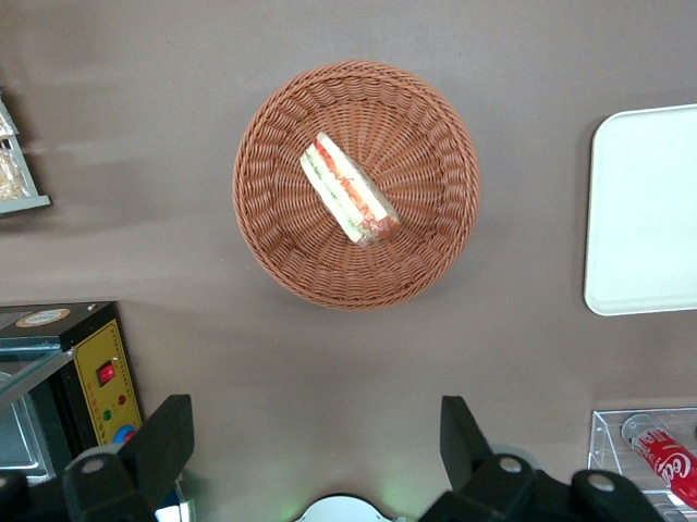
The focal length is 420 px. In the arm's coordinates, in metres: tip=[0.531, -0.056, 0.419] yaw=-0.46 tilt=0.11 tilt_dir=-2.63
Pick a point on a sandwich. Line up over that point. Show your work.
Sandwich: pixel (349, 189)
Spot straight below the gripper: (360, 226)
Error right in the image: about -0.007 m
Error up in the image: about 0.055 m
Image right, in the arm's axes = (cos(yaw), sin(yaw)) = (cos(-0.46), sin(-0.46)) = (0.896, -0.444)
Image up, in the arm's axes = (-sin(yaw), cos(yaw)) = (0.444, 0.896)
Move = error right * image right + error up * image up = -0.007 * (0.896, -0.444) + 0.055 * (0.444, 0.896) = (0.018, 0.052) m
Goal = tip + move = (0.531, -0.056) + (0.018, 0.052) = (0.549, -0.004) m
Distance to move = sqrt(0.018^2 + 0.052^2) = 0.055 m
Lined up before the move (within 0.02 m)? 0.055 >= 0.02, so no
